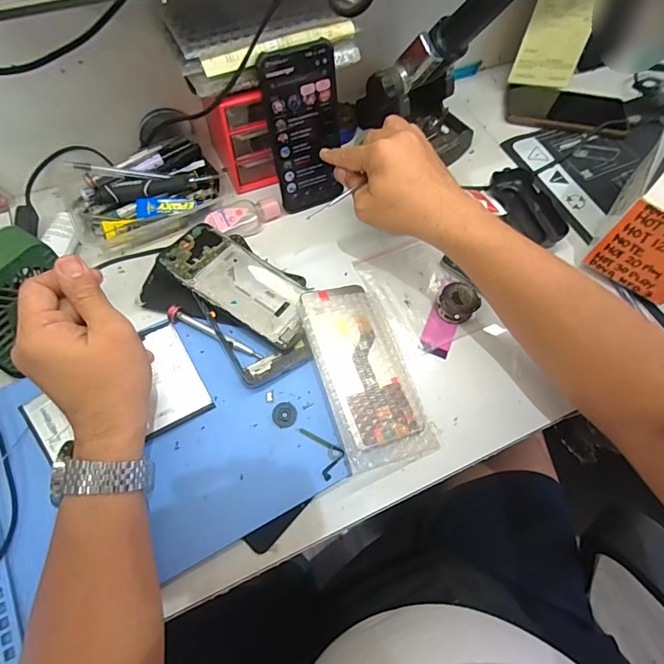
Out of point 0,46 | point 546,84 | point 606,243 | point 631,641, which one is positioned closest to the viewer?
point 0,46

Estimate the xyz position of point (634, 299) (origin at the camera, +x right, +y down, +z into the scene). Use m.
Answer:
(0.327, -0.035, 0.468)

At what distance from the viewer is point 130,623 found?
0.932 feet

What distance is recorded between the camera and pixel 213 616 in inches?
20.58

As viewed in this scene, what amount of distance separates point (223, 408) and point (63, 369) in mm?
147

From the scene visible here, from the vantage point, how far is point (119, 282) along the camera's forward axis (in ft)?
1.497

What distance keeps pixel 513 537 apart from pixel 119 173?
0.646 metres

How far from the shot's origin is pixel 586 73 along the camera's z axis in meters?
0.667

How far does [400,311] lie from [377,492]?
0.184 meters

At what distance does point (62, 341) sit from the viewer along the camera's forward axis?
0.929 ft

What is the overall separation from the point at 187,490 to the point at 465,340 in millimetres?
299

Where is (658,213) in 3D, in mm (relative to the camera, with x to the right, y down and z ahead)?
(301, -109, 400)

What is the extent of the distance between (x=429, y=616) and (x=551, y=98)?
2.399 ft

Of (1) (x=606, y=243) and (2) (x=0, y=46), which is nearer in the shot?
(2) (x=0, y=46)

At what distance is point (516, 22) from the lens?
60.6 cm

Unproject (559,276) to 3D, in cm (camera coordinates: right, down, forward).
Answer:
(18.5, -4.5, 35.1)

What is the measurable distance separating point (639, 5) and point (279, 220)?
0.644m

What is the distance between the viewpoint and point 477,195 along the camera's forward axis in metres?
0.526

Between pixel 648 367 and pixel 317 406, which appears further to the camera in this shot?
pixel 317 406

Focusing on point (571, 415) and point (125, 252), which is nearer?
point (571, 415)

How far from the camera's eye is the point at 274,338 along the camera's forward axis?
41.2 cm

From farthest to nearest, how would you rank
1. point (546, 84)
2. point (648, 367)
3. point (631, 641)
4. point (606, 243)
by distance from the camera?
point (631, 641) > point (546, 84) > point (606, 243) > point (648, 367)

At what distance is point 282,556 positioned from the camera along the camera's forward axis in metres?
0.353
